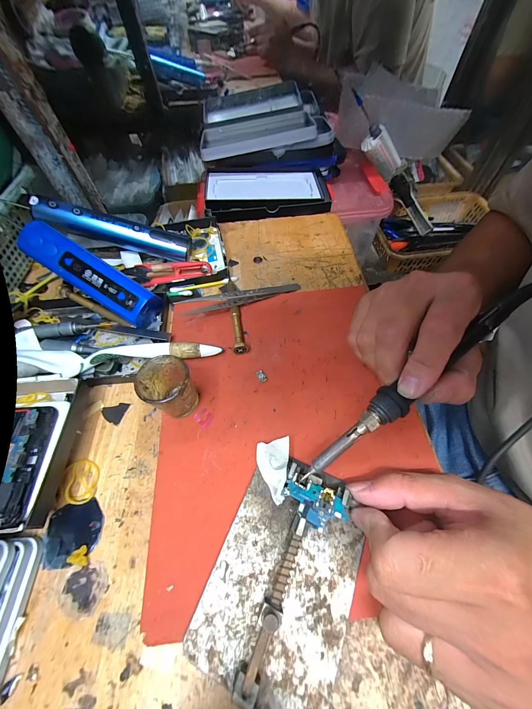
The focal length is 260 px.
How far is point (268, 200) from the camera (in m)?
0.394
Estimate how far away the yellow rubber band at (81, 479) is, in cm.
19.4
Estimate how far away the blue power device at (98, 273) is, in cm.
24.7
